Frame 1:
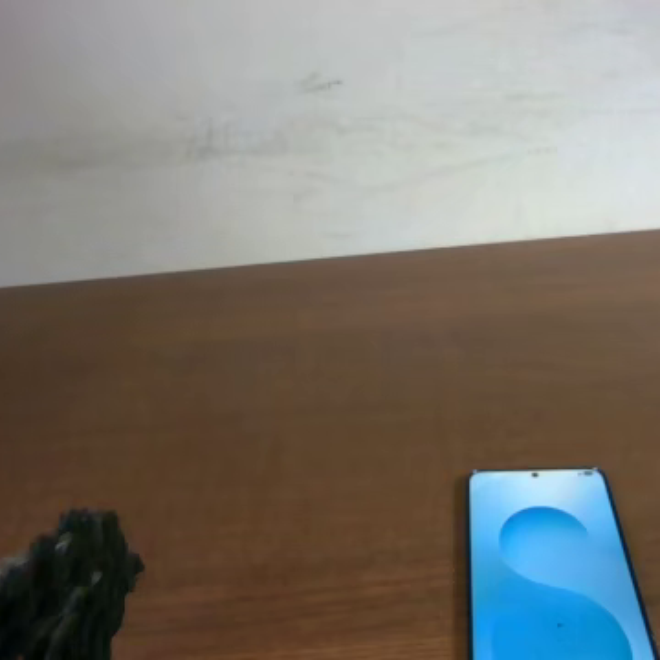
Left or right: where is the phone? right
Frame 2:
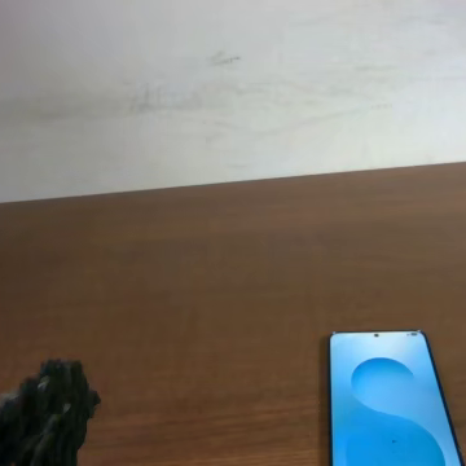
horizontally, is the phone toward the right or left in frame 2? right
